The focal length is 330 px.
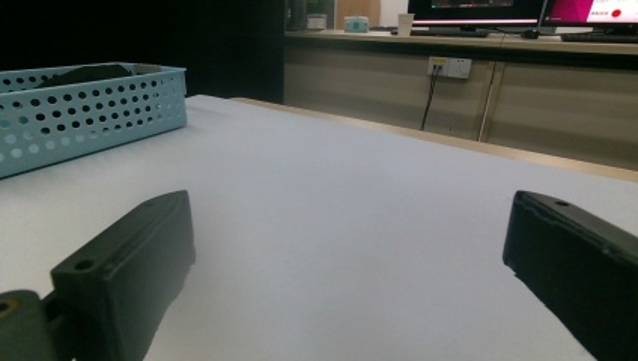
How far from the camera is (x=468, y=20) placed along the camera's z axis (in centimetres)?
160.8

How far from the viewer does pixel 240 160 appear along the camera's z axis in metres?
0.39

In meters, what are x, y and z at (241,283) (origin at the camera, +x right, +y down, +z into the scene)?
(-0.050, 0.068, 0.214)

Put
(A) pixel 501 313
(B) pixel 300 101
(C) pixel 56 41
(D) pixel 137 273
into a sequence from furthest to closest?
(B) pixel 300 101 > (C) pixel 56 41 > (A) pixel 501 313 > (D) pixel 137 273

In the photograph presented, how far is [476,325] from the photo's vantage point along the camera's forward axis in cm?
18.4

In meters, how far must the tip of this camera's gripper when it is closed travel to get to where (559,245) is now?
0.06

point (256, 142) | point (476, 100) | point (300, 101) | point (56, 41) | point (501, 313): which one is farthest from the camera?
point (300, 101)

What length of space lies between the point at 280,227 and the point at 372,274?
8.6 centimetres

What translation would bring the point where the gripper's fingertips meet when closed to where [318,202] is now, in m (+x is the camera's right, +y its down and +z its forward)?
(-0.009, 0.014, 0.192)

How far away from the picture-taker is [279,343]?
0.18 m

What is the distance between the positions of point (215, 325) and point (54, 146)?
1.066 feet

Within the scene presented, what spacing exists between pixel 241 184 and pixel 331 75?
4.794 ft

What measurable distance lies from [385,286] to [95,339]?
181 mm

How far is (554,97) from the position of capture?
1245 millimetres

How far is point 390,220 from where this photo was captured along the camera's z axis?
278mm

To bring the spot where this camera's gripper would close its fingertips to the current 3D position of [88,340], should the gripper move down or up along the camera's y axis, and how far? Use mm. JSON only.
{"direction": "down", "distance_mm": 21}

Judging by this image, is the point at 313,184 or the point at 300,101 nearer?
the point at 313,184

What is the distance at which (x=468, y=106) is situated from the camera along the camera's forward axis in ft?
4.61

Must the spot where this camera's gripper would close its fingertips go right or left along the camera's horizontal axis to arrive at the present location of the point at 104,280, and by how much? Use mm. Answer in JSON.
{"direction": "left", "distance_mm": 45}

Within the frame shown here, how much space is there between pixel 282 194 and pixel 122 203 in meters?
0.15

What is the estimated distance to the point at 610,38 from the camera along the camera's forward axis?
1.22 m

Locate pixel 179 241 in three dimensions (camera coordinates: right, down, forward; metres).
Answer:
(-0.035, 0.016, 0.083)

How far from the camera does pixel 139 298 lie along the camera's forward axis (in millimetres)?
64

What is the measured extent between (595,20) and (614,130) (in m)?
0.49

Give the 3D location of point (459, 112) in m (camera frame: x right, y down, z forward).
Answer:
(0.620, -0.299, 1.433)

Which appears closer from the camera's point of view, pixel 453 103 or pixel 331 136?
pixel 331 136

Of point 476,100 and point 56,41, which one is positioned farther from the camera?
point 476,100
